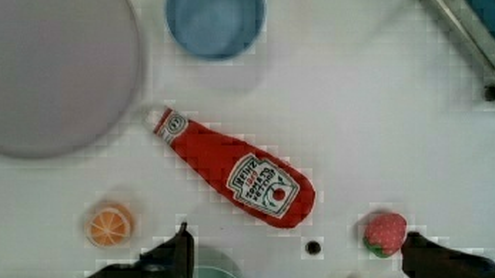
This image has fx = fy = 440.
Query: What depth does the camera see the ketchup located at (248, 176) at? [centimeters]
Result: 47.0 centimeters
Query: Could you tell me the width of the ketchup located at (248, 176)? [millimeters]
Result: 60 millimeters
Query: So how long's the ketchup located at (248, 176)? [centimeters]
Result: 20.6 centimeters
